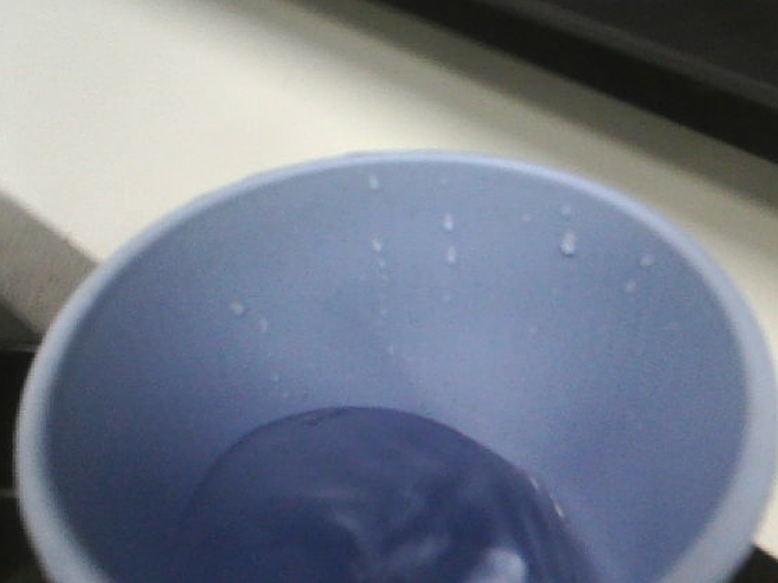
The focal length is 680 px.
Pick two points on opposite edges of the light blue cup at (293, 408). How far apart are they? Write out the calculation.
Physical size: about 8.3 cm
Edge pixels: (22, 408), (777, 408)
Size in pixels = 777 - 22 = 755 px
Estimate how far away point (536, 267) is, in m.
0.114
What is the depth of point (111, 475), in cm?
9.0
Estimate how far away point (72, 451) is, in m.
0.082
